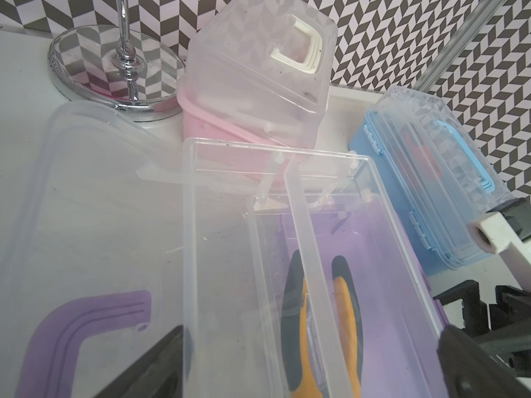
The separation between the fingertips and the purple handle measures 8.1 in.
